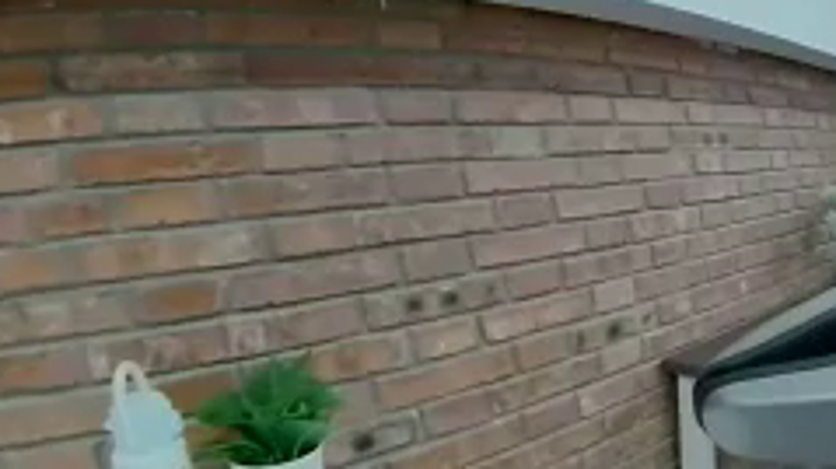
### Estimate depth: the plant at (278, 414).
About 21.4 inches.

### Verify: width of the plant at (278, 414) > 10 inches? (yes/no)
No.

